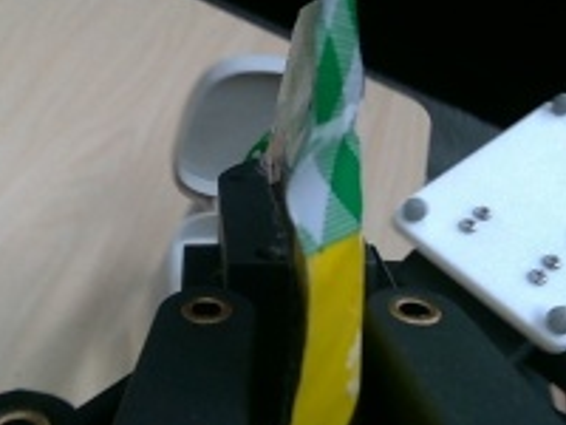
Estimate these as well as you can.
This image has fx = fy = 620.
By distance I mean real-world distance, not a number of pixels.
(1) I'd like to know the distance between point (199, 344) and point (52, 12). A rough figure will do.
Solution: 20 inches.
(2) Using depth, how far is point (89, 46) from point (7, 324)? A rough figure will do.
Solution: 10 inches.
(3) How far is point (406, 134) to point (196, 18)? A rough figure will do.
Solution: 9 inches.
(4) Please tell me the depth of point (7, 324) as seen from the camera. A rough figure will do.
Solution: 13 inches.
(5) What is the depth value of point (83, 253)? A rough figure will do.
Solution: 15 inches.
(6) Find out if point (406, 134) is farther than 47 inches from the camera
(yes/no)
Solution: No.
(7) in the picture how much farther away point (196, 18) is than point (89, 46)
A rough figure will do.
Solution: 3 inches.
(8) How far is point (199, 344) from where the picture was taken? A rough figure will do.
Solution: 3 inches.
